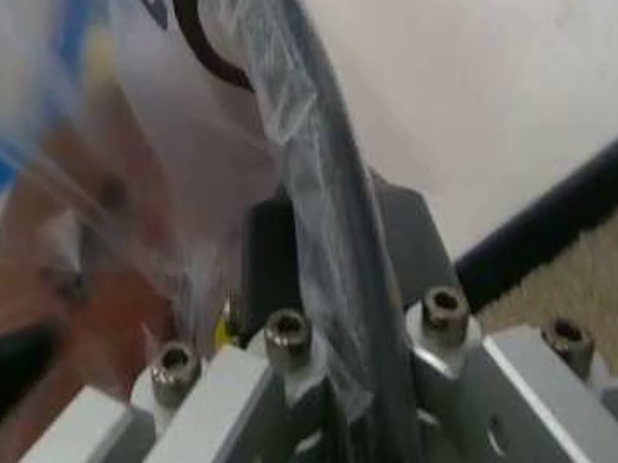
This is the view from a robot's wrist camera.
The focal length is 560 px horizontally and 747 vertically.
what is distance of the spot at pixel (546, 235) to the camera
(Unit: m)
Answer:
0.522 m
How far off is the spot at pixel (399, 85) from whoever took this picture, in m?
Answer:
0.459 m
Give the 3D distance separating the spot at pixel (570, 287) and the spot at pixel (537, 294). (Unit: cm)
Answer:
2.7 cm
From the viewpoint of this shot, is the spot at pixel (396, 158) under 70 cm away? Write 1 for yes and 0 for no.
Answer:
1
